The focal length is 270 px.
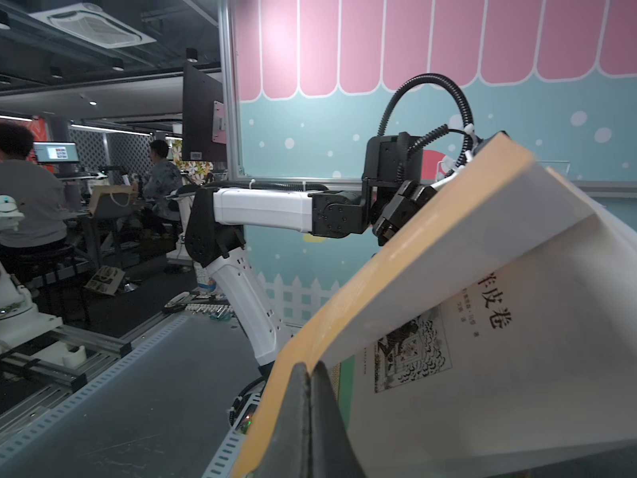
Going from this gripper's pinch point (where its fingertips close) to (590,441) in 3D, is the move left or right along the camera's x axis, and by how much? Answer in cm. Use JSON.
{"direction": "right", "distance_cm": 10.8}

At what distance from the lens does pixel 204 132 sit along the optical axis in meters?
0.760

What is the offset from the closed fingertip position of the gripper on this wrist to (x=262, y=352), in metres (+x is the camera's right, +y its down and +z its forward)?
(-0.097, 0.136, 0.373)

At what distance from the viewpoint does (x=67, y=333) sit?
73.7cm

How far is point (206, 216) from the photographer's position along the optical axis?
0.437 metres

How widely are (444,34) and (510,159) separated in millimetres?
692

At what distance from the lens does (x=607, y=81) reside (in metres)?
0.541

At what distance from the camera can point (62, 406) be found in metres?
0.544

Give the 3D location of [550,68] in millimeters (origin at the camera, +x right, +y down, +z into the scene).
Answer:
(485, -332, 559)

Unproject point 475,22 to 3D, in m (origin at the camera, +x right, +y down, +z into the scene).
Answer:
(0.340, -0.437, 0.573)

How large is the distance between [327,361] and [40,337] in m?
1.033

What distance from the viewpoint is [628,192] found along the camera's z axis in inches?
21.59

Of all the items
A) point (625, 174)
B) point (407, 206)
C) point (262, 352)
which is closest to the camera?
point (407, 206)

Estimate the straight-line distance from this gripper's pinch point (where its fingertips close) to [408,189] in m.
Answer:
0.219

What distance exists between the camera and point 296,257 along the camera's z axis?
78.9 cm

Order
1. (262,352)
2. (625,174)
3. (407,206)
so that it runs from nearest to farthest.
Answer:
1. (407,206)
2. (262,352)
3. (625,174)

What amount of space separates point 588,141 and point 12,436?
4.087 ft

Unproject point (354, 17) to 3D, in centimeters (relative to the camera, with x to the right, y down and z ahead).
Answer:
(8.6, -49.0, 62.1)

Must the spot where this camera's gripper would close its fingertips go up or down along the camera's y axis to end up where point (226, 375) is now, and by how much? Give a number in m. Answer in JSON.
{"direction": "down", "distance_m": 0.249}

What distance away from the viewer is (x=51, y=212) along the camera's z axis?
202.3 centimetres

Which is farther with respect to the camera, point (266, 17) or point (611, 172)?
point (266, 17)

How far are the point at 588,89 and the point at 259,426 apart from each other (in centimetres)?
81.0

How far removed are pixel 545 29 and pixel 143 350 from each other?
1162mm

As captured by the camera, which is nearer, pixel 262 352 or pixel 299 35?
pixel 262 352

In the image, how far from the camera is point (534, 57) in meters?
0.562

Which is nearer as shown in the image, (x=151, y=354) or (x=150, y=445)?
(x=150, y=445)

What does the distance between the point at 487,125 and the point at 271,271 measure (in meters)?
0.660
